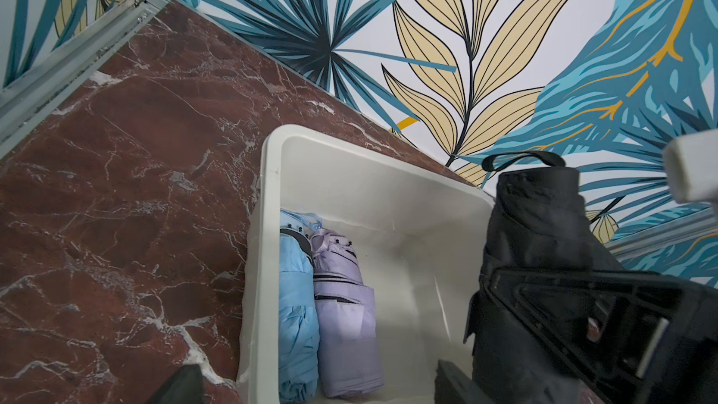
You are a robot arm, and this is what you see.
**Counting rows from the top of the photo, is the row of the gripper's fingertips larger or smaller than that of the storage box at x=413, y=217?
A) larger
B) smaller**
A

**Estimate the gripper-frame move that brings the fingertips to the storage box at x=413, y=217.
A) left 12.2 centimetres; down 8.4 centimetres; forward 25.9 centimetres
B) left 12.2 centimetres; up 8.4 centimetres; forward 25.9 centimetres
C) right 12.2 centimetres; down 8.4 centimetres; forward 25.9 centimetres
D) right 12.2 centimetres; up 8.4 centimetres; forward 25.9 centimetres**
C

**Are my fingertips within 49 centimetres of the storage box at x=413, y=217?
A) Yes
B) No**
A

